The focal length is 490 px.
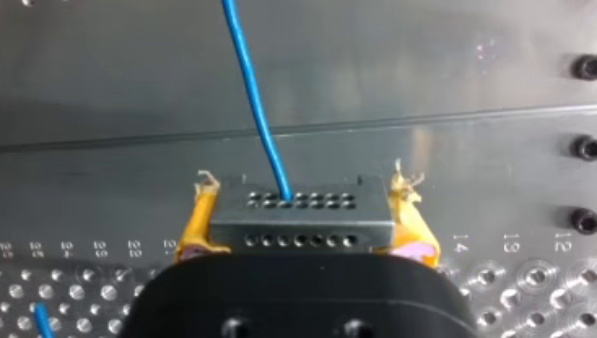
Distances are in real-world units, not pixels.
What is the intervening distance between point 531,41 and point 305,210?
13.0 centimetres

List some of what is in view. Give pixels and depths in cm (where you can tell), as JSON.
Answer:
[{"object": "blue cable", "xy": [248, 72]}, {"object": "grey connector", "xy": [298, 212], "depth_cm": 11.3}, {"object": "plain metal strip", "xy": [363, 54], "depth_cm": 20.4}]

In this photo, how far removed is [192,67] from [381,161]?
3.74 inches

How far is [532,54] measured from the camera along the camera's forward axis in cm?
19.0

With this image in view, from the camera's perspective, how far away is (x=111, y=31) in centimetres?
22.6

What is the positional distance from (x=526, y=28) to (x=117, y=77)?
0.178m

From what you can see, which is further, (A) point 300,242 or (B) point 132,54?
(B) point 132,54

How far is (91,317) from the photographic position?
268 millimetres

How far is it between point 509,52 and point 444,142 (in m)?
0.042

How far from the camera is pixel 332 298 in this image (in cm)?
7.6

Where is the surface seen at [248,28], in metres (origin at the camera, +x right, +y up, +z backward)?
(-0.022, 0.061, -0.212)

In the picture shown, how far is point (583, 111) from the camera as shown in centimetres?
19.1

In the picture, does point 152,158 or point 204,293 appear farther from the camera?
point 152,158

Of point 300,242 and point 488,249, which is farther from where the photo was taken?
point 488,249

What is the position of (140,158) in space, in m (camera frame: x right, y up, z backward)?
(-0.077, 0.005, -0.239)

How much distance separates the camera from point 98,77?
23.3 cm

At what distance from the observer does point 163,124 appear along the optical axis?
0.232 metres

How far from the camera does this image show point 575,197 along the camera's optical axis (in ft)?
0.652
